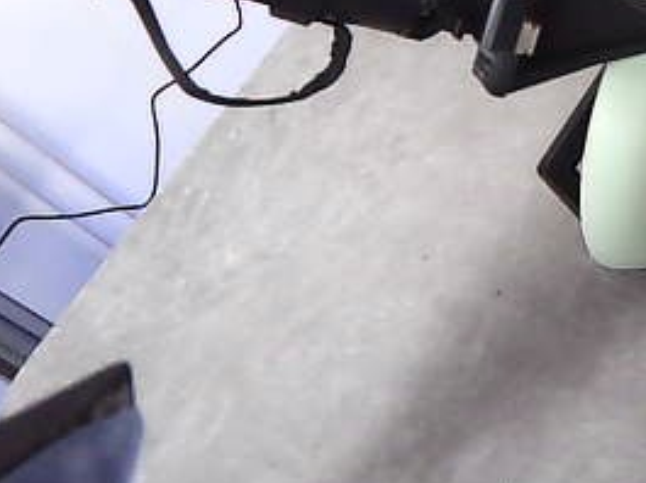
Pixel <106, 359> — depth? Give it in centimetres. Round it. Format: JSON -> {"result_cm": 85}
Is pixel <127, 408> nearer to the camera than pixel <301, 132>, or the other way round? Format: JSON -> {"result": "pixel <127, 408>"}
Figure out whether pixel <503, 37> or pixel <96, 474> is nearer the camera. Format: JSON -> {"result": "pixel <96, 474>"}
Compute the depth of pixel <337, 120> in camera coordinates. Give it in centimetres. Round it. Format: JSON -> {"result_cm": 84}
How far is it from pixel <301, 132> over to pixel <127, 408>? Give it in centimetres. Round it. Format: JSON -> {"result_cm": 75}
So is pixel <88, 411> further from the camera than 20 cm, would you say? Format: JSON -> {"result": false}
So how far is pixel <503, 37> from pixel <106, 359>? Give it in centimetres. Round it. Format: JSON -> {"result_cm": 56}
